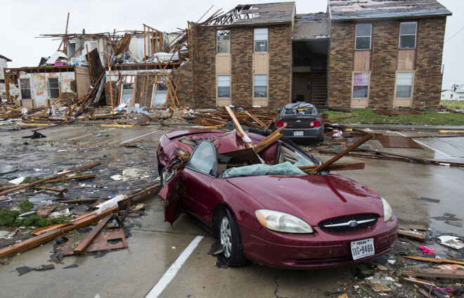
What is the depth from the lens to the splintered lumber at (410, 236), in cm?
427.7
